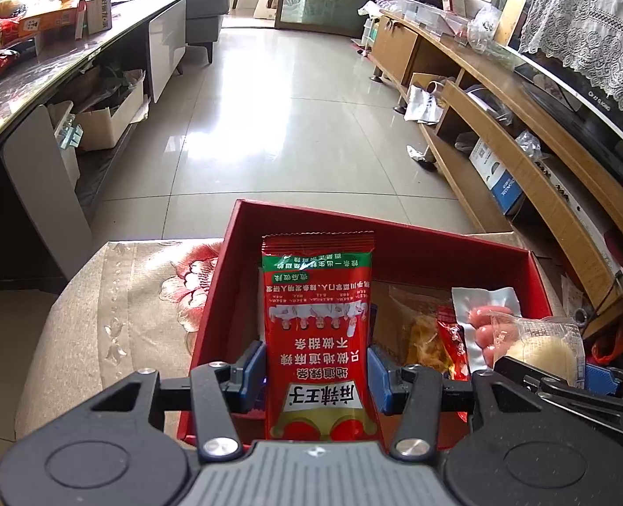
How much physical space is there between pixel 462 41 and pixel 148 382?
123.1 centimetres

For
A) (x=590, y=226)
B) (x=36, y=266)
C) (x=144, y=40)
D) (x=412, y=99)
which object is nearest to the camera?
(x=36, y=266)

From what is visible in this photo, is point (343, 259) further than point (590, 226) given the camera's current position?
No

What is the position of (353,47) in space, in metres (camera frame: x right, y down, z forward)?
(0.273, -1.398, 1.896)

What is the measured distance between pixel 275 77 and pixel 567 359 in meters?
1.454

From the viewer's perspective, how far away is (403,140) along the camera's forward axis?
1072mm

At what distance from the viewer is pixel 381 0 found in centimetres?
138.1

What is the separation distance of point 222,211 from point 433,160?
0.657 m

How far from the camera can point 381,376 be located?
11.1cm

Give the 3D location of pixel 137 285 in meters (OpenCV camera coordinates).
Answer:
(-0.156, 0.027, 0.264)

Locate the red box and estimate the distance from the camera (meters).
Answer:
(356, 219), 0.258 meters

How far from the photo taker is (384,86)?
143.0 centimetres

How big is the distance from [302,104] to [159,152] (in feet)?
1.846

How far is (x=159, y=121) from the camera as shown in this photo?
3.079 ft

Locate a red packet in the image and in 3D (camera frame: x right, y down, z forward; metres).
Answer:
(318,334), at (0.003, 0.037, 0.145)

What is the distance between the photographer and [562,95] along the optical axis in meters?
0.683

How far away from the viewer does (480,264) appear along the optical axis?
0.281m

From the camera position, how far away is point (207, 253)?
297mm

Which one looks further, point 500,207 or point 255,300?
point 500,207
